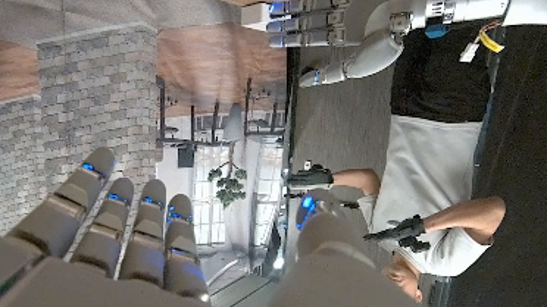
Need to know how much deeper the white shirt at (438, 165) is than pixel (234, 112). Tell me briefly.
The gap is 0.47m.
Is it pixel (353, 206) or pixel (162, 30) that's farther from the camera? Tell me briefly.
pixel (353, 206)
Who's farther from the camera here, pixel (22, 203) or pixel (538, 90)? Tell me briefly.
Pixel (538, 90) is deeper.
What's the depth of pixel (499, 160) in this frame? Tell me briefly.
Maybe 1.74m.
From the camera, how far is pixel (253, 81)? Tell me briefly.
That's 1.12m.
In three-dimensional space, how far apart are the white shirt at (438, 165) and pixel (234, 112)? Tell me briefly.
0.93m
